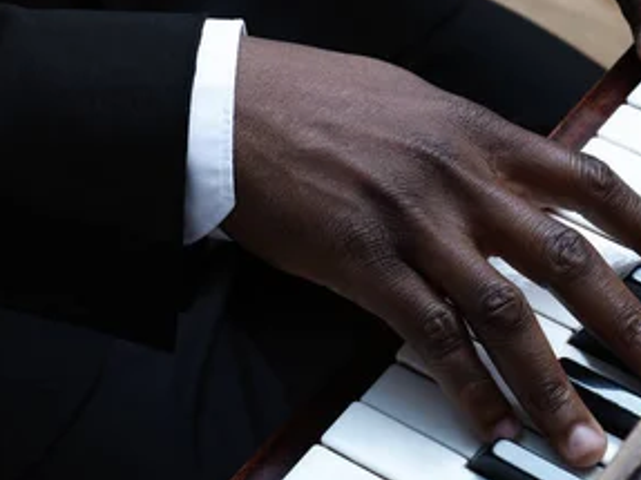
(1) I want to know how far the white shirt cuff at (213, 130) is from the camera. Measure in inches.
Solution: 33.8 in
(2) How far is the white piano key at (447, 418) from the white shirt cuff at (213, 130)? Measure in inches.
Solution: 5.4 in
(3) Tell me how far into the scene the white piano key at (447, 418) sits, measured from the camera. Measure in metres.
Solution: 0.844 m
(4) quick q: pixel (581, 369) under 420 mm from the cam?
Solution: nope
